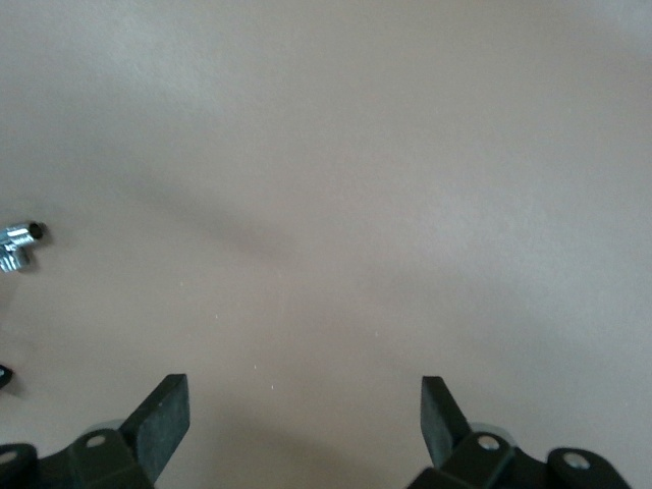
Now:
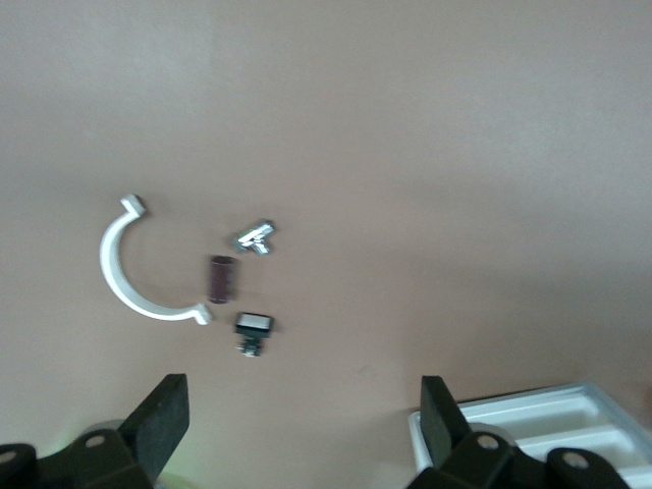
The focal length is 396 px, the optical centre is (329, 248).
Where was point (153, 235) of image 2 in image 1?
out of view
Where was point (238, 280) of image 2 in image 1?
out of view
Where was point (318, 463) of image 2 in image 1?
out of view
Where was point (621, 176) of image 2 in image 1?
[555, 310]
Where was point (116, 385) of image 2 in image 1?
out of view
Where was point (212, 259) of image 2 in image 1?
out of view
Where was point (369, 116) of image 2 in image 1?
[223, 117]
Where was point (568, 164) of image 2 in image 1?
[489, 271]
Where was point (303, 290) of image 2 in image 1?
[68, 343]
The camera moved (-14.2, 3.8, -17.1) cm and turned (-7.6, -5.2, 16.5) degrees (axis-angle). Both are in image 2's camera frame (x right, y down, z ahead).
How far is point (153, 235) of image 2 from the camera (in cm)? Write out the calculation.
Match in image 1: out of view, so can't triangulate
Depth by eye ≈ 53.9 cm
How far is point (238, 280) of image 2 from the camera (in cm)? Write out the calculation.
Match in image 1: out of view, so can't triangulate
Depth by eye ≈ 55.9 cm
